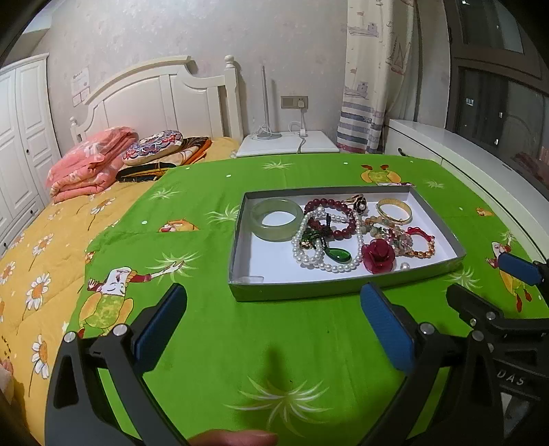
From the viewpoint of this photo, the point at <276, 126> is one hundred thirty centimetres away.
In this image, the depth of the point at <200, 143> is roughly one hundred twelve centimetres.
The distance from the camera to the point at <283, 68> is one hundred five centimetres.
The real-world distance between the point at <283, 68> and the point at <340, 233> is approximately one hundred twenty-six centimetres.
In camera coordinates, the point at <337, 114> has a depth of one hundred twenty-three centimetres.
